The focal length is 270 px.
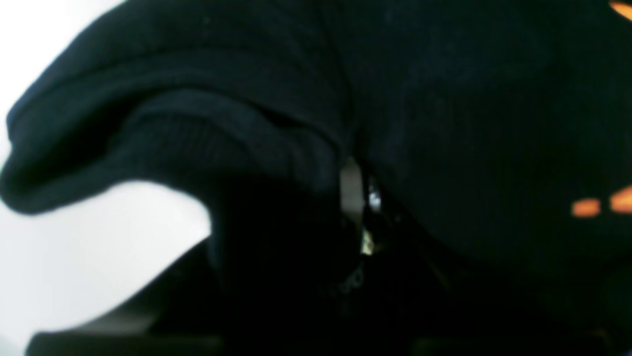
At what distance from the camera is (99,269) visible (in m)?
0.158

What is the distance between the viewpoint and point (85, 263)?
16.0 centimetres

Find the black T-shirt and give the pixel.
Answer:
[395, 99]

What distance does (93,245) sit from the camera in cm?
15.0
